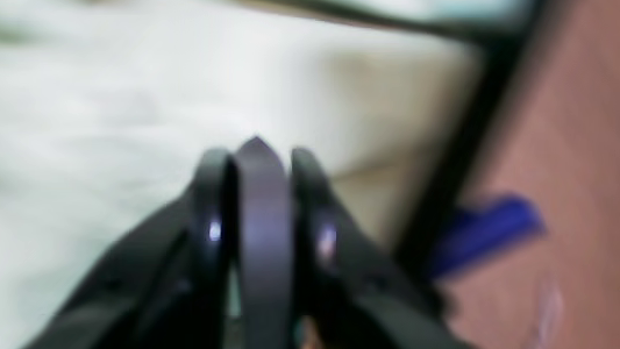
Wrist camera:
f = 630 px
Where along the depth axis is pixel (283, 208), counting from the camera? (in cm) Roughly 9.5 centimeters from the viewpoint.
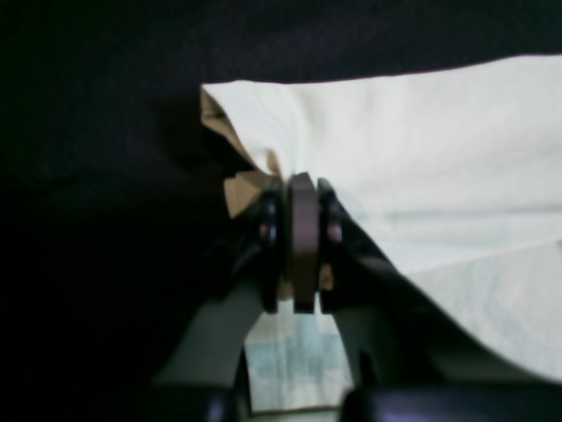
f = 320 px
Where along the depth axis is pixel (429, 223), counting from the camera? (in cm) Roughly 13.6 centimeters from the viewpoint.
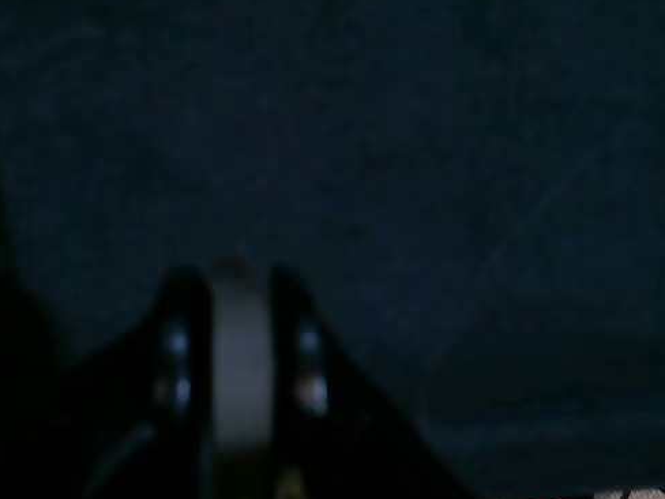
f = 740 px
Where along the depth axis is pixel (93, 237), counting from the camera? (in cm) Roughly 16.0 centimeters from the viewpoint.
